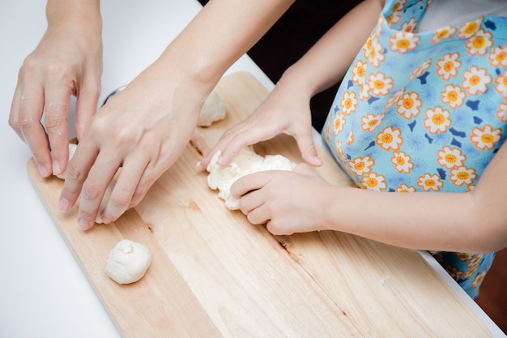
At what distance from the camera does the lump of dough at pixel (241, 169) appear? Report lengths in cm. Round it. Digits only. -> 83
